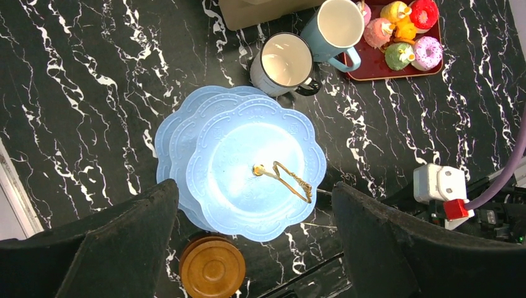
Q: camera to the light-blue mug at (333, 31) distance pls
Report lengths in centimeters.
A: ~42.8 cm
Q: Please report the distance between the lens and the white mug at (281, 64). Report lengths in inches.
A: ~16.6 in
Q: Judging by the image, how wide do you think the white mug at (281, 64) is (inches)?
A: ~3.9 in
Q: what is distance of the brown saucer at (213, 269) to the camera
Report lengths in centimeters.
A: ~46.5 cm
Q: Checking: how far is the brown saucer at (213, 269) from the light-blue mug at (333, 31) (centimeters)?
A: ~44.7 cm
